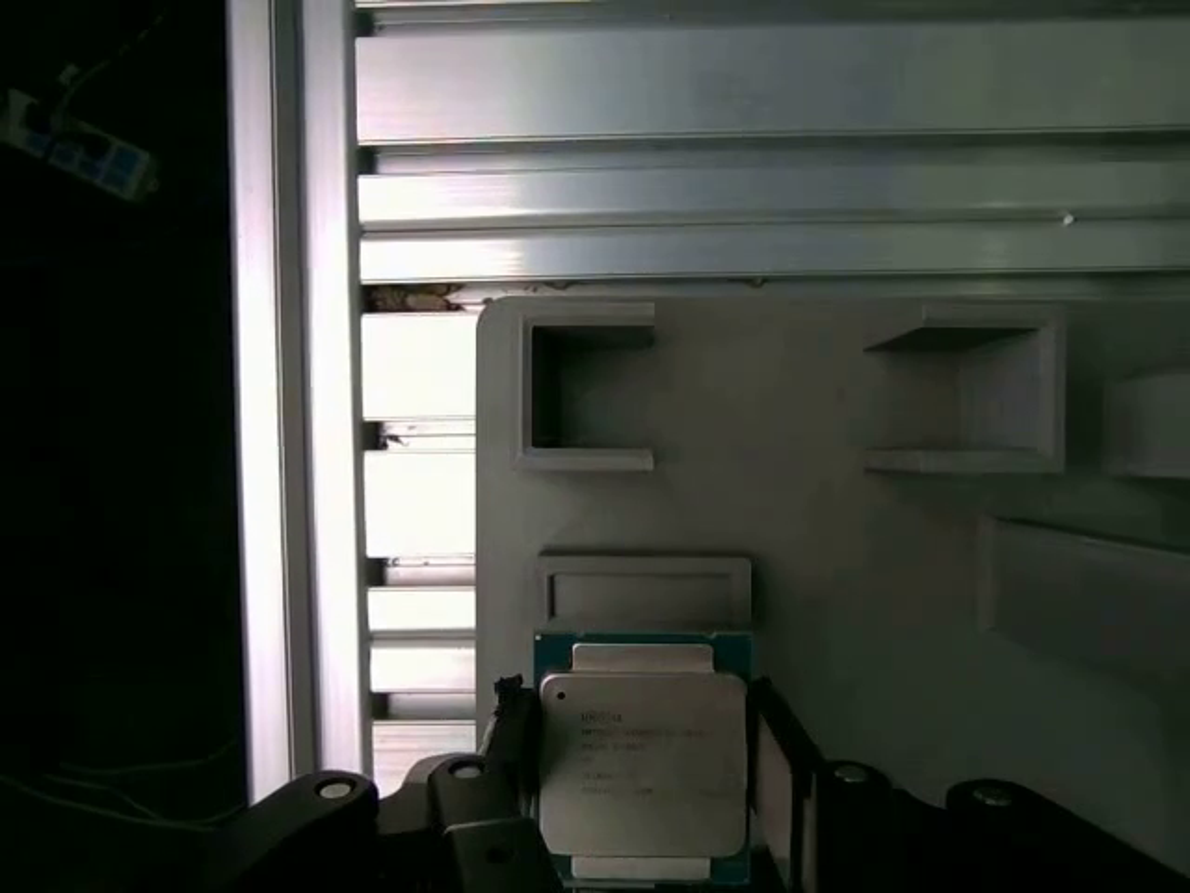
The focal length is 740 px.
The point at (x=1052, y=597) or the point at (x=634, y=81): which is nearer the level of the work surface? point at (x=634, y=81)
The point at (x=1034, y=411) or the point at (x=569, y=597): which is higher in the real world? point at (x=1034, y=411)
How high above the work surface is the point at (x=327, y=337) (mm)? 0
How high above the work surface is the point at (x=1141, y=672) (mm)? 66
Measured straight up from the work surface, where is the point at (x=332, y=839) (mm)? 120
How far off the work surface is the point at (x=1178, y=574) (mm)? 78
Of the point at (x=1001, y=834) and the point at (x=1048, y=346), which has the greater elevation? point at (x=1001, y=834)
